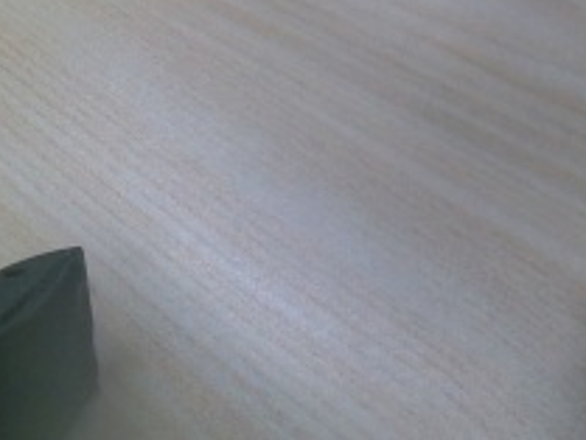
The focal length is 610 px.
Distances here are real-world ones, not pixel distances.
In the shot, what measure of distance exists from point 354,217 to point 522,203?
3.2 centimetres

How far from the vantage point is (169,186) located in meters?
0.118

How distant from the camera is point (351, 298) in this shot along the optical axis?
10.5cm

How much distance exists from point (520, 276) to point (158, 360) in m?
0.064

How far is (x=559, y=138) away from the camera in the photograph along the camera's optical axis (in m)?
0.119

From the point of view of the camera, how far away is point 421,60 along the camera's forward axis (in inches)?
5.12

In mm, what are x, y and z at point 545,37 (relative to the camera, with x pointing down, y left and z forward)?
(-40, -55, 132)

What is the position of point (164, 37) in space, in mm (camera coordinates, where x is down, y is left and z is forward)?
(-40, 28, 136)

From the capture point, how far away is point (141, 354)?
102mm

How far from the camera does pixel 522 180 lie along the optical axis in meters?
0.114

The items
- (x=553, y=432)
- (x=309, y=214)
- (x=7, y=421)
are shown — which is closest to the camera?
(x=7, y=421)

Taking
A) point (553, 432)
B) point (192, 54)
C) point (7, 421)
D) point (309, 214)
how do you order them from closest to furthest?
point (7, 421) → point (553, 432) → point (309, 214) → point (192, 54)

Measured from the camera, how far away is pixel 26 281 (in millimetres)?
75

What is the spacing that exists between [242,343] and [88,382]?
25 mm

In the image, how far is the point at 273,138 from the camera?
122 millimetres

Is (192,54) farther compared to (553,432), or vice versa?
(192,54)

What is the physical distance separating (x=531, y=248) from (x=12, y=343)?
8.4 cm

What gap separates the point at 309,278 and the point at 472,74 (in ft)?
0.189

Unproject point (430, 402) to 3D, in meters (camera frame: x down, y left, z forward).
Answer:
(0.029, -0.022, 0.096)

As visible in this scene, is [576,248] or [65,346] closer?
[65,346]

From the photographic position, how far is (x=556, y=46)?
0.130 m

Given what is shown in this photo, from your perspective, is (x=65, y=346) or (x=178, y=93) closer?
(x=65, y=346)

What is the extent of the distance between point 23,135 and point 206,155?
3.8 centimetres
